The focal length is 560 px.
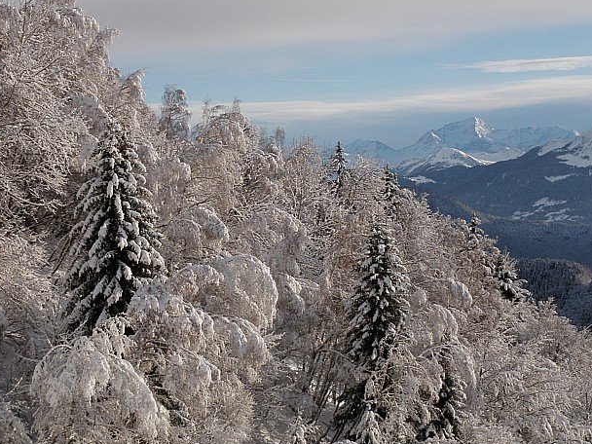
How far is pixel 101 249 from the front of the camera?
1162 cm

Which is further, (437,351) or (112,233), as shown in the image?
(437,351)

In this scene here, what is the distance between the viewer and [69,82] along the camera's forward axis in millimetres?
16973

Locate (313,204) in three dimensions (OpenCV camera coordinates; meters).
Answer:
(0.76, -0.76, 24.75)

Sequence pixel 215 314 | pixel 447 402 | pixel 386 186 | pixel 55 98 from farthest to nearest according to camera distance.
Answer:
pixel 386 186 → pixel 447 402 → pixel 55 98 → pixel 215 314

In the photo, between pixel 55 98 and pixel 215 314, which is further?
pixel 55 98

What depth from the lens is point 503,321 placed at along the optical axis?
2406 centimetres

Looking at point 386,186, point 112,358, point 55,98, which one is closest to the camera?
point 112,358

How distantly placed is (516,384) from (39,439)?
593 inches

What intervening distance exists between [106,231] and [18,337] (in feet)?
14.9

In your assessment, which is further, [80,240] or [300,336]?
[300,336]

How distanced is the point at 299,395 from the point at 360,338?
13.9 ft

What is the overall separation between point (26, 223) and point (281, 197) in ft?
30.7

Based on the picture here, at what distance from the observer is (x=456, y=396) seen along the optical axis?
1777cm

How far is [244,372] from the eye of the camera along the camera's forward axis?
12118 millimetres

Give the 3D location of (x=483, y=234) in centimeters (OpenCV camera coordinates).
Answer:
(1280, 82, 3810)

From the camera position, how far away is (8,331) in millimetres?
13116

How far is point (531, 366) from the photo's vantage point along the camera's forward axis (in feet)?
65.3

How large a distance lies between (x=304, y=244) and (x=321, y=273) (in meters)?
2.07

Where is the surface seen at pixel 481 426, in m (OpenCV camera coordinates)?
(5.27, 5.81, 16.02)

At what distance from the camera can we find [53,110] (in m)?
13.8

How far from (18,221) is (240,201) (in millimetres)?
6607

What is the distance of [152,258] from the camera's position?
1176cm
